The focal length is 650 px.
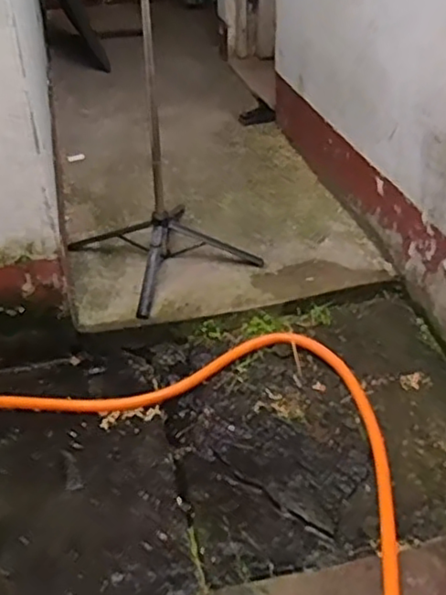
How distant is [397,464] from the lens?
1113 mm

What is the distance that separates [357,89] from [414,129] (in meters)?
0.269

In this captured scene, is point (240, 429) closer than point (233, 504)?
No

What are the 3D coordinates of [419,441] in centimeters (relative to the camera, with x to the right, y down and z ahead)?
(33.2, 24.1, 114.1)

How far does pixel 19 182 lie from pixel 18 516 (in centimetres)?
54.3

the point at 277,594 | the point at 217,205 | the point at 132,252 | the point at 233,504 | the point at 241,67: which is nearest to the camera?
the point at 277,594

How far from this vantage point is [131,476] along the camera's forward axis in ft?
3.638

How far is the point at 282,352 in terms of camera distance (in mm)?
1323

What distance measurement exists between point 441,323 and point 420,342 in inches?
2.62

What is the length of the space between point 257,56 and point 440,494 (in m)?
2.154

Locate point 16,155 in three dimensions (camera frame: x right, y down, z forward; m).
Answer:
(-0.346, -0.238, 1.072)

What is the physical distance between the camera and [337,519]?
1043mm

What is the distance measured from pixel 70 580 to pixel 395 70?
3.571ft

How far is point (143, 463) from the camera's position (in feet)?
3.709

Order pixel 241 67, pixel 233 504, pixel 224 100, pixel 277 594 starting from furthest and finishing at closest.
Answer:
pixel 241 67
pixel 224 100
pixel 233 504
pixel 277 594

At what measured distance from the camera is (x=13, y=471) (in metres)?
1.127

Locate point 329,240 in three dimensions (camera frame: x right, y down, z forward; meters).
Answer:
(0.255, -0.138, 1.567)

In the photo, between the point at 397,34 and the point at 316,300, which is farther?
the point at 316,300

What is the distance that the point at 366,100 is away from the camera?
4.722ft

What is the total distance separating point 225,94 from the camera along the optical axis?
2.403m

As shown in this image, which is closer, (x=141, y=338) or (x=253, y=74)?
(x=141, y=338)

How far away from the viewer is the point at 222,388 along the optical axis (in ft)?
4.136

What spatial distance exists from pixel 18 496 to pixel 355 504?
0.538 meters
